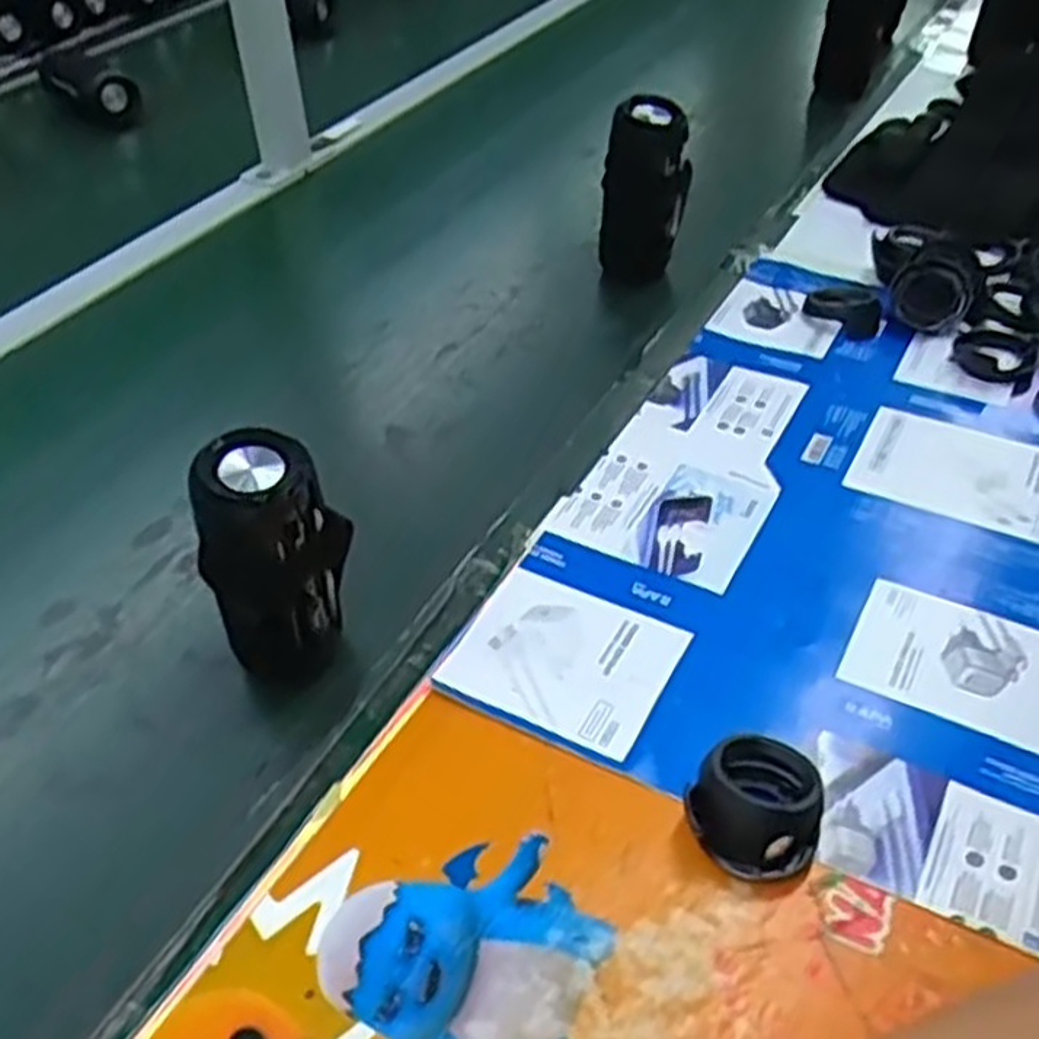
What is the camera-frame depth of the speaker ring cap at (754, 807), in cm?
51.9
